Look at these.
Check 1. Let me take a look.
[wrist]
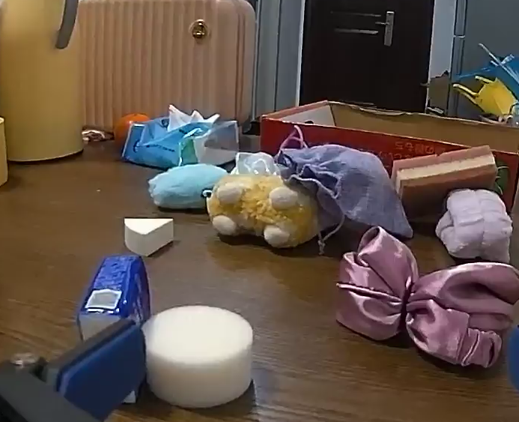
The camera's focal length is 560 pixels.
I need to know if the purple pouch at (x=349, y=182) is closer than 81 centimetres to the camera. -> yes
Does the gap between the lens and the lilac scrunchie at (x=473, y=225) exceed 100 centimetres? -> no
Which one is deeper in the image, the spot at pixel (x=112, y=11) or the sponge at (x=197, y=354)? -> spot at pixel (x=112, y=11)
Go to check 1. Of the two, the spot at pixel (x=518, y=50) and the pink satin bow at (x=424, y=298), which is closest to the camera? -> pink satin bow at (x=424, y=298)
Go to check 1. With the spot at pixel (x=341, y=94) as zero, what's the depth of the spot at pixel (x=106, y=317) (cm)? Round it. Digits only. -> -481
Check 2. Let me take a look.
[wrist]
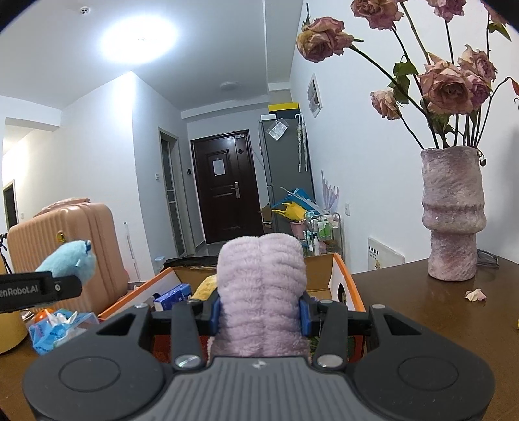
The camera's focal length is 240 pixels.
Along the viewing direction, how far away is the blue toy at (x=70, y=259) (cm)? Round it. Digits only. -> 16
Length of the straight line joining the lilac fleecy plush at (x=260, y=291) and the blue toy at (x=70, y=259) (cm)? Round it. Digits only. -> 17
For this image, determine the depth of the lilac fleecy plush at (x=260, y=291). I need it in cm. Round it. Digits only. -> 11
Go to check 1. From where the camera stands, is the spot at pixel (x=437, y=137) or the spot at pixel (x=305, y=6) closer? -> spot at pixel (x=437, y=137)
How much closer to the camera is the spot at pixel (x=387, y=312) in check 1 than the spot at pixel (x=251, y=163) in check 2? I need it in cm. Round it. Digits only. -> 418
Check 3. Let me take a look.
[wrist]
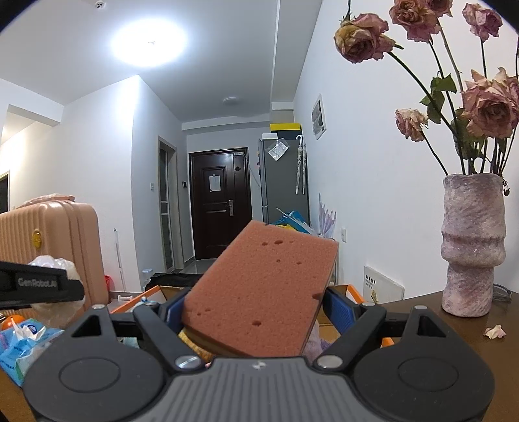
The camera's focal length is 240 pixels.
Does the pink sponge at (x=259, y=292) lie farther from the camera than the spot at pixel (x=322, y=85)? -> no
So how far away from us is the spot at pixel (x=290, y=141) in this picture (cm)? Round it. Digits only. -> 278
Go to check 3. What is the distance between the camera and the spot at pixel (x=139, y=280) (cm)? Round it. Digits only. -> 245
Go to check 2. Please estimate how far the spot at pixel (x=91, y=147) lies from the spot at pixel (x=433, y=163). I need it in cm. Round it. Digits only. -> 328
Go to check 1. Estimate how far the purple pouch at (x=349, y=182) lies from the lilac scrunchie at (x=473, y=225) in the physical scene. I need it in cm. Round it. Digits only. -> 11
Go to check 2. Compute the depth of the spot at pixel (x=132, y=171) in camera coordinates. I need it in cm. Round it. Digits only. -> 240
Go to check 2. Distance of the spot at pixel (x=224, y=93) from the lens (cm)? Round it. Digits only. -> 366
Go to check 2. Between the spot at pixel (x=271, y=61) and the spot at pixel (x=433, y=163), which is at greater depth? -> spot at pixel (x=271, y=61)
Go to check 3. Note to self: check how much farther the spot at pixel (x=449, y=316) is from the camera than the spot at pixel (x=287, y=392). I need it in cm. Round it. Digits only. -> 26
